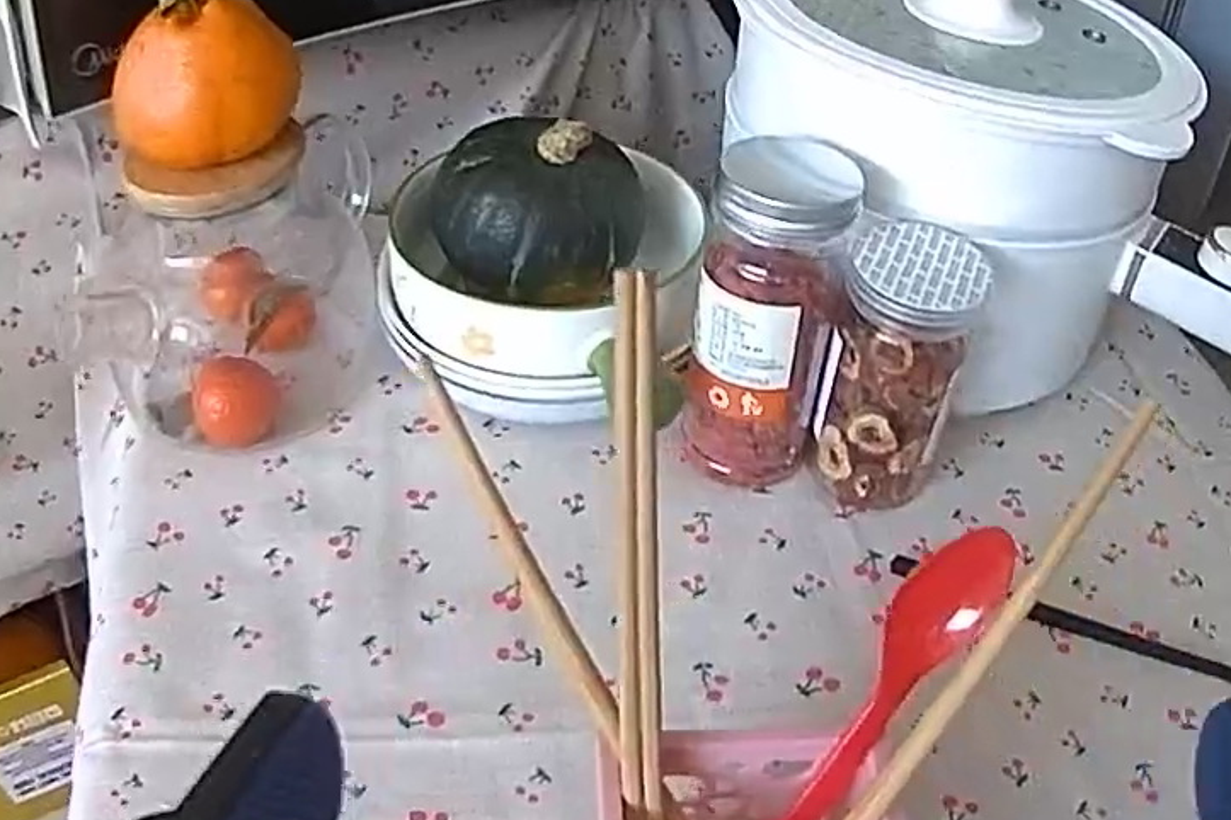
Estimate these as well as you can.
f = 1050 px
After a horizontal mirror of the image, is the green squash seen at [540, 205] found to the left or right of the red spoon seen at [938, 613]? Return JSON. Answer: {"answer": "right"}
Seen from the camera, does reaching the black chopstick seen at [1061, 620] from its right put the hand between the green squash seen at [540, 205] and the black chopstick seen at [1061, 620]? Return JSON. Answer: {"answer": "no"}
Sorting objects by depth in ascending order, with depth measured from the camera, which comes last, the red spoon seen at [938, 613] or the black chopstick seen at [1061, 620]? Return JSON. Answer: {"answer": "the black chopstick"}
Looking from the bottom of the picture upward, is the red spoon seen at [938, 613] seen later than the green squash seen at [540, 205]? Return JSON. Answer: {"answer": "no"}
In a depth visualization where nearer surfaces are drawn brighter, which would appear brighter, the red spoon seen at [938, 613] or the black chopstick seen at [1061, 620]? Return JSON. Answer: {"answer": "the red spoon"}
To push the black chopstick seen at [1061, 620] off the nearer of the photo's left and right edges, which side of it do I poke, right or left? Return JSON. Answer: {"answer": "left"}
